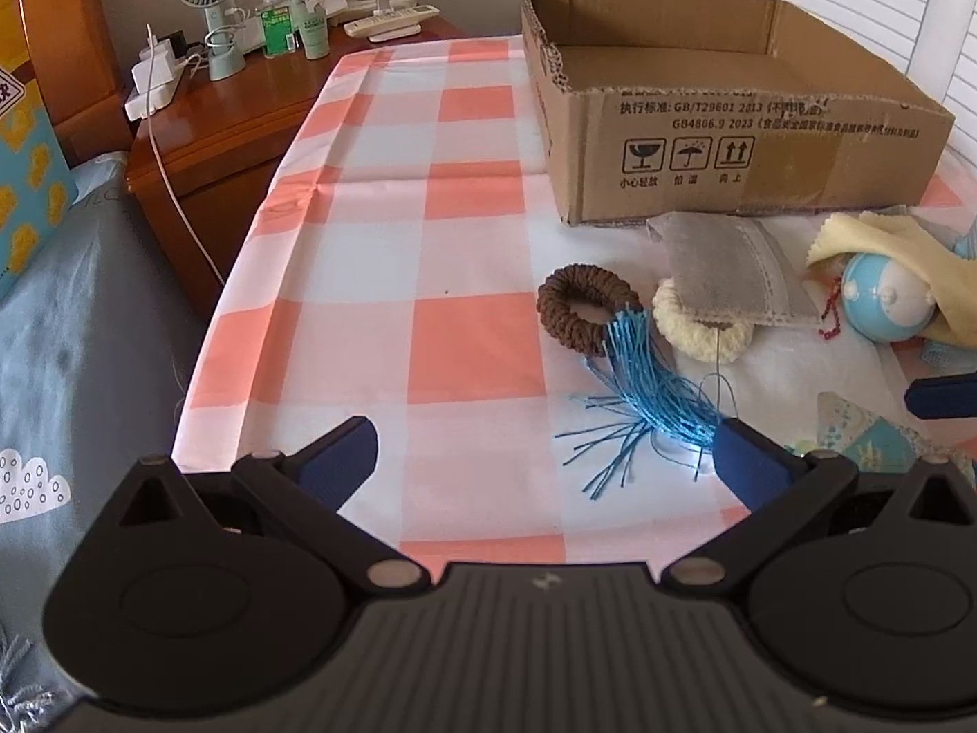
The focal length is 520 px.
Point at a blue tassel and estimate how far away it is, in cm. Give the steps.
Location: (653, 398)
Endpoints: (564, 465), (682, 377)
Span in the image = √((682 − 564)² + (465 − 377)²) = 147 px
Real span ≈ 5.6 cm
Distance from the camera = focal length × real span ÷ span in the image = 520 × 5.6 ÷ 147 = 19.8 cm
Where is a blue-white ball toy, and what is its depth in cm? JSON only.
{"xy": [888, 301], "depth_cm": 18.3}
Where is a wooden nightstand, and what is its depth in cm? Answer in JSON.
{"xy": [223, 136], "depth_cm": 46.8}
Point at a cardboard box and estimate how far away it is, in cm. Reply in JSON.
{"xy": [676, 99], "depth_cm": 21.1}
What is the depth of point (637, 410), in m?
0.188
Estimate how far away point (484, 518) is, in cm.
16.4
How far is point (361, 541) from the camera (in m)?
0.067
